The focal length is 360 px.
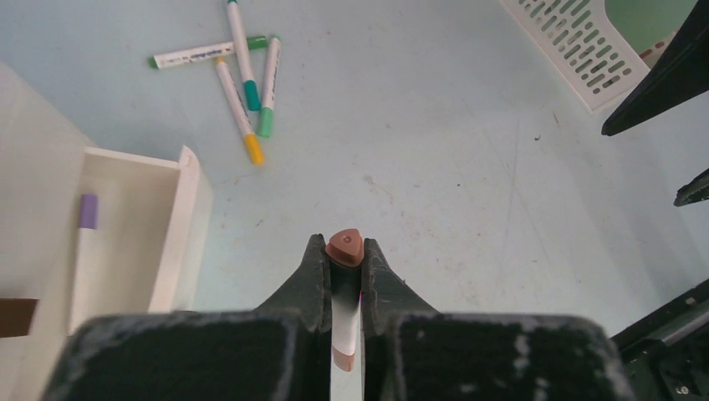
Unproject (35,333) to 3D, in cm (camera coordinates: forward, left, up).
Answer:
(28.2, 25.4, -10.4)

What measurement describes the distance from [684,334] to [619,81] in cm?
31.6

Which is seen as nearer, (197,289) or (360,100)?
(197,289)

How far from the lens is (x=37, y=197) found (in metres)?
0.216

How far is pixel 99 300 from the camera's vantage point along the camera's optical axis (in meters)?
0.296

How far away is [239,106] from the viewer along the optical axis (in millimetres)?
371

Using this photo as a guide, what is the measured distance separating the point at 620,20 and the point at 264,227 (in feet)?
1.518

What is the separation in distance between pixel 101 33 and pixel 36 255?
0.258 m

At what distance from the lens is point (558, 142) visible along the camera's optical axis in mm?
469

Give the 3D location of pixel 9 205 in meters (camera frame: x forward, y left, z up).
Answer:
(0.195, 0.190, -0.002)

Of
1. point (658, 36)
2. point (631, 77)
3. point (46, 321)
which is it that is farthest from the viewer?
point (631, 77)

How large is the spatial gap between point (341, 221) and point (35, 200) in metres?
0.241

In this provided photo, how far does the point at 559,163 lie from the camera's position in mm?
461

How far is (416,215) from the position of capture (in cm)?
39.6

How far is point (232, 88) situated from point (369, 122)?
0.153 meters

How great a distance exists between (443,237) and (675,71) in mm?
238

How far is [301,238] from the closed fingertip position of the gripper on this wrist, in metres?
0.219

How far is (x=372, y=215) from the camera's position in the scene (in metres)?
0.384

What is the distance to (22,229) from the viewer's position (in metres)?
0.206

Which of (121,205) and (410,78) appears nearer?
(121,205)

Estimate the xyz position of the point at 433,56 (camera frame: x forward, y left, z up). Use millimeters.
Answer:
(457, -98, 186)

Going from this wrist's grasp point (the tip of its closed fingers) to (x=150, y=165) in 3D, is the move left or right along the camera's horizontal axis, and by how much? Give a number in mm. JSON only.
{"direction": "left", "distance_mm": 157}

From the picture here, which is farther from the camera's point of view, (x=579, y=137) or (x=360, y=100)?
(x=579, y=137)

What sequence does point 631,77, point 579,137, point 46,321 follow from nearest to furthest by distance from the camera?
point 46,321 < point 631,77 < point 579,137

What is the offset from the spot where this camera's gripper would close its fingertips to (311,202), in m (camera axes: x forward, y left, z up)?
(0.223, 0.045, 0.017)

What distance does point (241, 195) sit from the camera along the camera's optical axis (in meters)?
0.358

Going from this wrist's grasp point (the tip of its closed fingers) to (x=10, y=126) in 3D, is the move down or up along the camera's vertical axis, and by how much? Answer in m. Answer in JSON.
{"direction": "up", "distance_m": 0.058}
